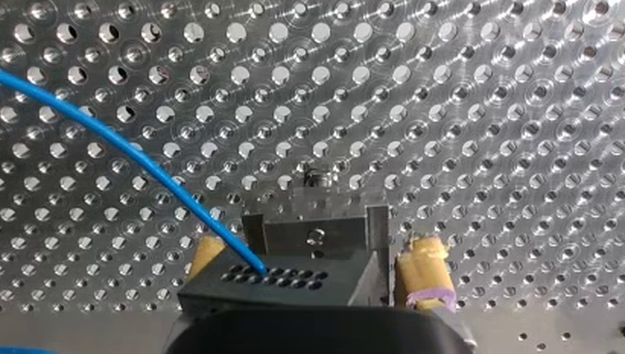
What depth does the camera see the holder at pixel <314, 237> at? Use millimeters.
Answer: 135mm
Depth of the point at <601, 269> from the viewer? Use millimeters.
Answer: 290mm
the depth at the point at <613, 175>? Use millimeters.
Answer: 262mm
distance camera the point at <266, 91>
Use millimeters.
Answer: 244mm
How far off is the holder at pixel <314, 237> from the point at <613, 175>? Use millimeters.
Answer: 214mm
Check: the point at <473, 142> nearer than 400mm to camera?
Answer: yep
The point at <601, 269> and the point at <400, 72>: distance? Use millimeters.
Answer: 186mm
